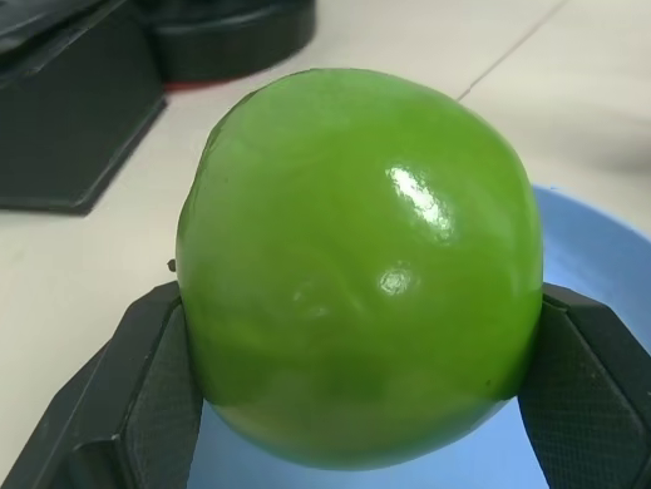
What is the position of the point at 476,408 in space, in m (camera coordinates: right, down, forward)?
(0.024, 0.026, 0.080)

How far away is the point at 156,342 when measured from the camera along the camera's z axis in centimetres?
7.3

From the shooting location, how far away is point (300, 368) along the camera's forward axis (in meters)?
0.073

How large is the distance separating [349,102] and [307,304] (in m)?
0.034

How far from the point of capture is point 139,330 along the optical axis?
76 millimetres

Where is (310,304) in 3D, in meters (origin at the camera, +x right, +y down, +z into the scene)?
(-0.002, 0.009, 0.071)

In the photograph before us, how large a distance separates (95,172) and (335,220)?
25.3 centimetres

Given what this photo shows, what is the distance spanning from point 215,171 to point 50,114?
211 mm

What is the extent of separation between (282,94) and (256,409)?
0.053m

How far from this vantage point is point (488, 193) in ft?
0.255

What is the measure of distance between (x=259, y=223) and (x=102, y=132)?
9.90 inches

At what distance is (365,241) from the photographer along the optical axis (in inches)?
2.80

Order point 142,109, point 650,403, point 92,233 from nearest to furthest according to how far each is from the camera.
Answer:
point 650,403
point 92,233
point 142,109

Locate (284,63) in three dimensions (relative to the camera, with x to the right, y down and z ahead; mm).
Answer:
(-33, -143, 392)

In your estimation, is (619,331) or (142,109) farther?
(142,109)

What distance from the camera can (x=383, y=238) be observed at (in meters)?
0.071

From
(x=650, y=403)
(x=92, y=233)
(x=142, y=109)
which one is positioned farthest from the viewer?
(x=142, y=109)

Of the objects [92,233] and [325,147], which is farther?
[92,233]

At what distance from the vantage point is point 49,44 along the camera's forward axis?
24.8cm

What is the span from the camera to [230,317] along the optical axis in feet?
0.246

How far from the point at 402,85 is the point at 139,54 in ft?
0.924

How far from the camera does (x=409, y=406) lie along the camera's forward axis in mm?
76
